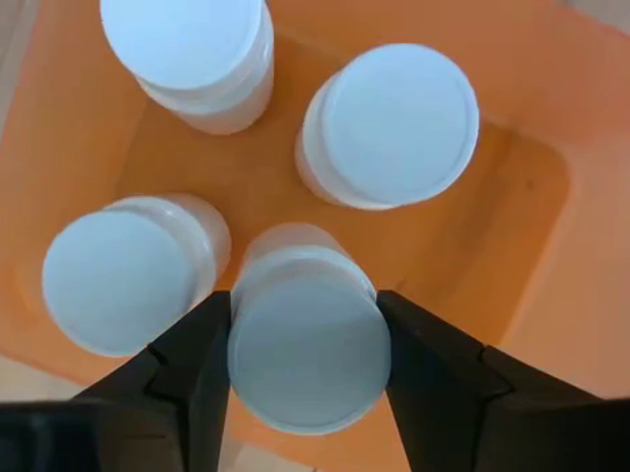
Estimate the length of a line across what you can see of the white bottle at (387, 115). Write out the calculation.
True size ≈ 3.6 cm
Edges: (387, 45), (387, 208)
Size in the image = 208 - 45 = 163 px
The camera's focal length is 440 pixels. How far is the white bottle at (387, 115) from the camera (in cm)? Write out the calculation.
Distance from the camera = focal length × true size / size in the image = 440 × 3.6 / 163 = 9.7 cm
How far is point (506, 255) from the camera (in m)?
0.173
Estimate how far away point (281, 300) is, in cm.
9.0
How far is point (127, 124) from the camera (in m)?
0.167
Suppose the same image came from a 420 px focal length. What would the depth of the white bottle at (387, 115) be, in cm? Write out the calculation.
Distance from the camera = focal length × true size / size in the image = 420 × 3.6 / 163 = 9.3 cm
